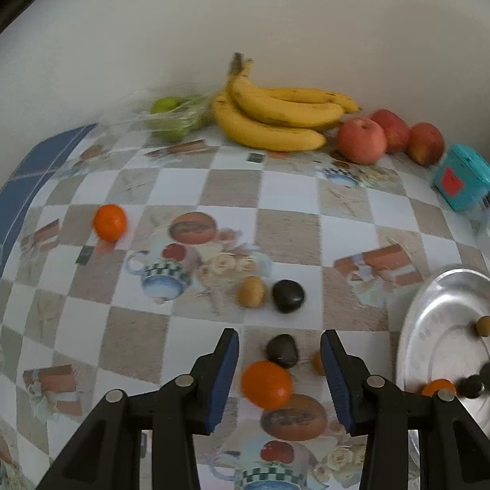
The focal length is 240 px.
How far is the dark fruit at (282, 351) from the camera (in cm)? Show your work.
Physical span: about 2.4 cm
Edges: (266, 356), (296, 347)
Apparent span = sqrt((296 - 266)^2 + (356 - 347)^2) = 31 px
Distance = focal length * physical span / apparent span = 240 * 2.4 / 31 = 18.6 cm
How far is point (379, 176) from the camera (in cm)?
31.0
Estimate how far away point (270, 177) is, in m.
0.280
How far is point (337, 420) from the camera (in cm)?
16.9
